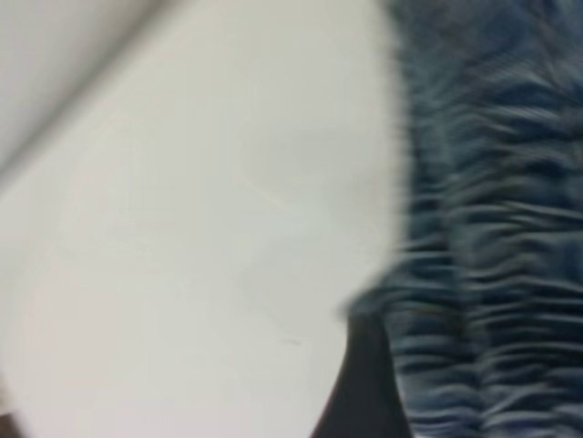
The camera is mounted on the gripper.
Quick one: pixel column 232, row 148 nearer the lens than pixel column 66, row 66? yep
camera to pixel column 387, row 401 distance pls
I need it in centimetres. 9.0 cm
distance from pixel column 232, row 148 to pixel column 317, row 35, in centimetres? 7.4 cm
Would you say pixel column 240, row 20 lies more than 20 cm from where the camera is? yep
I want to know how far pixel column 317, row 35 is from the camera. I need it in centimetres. 24.2 cm
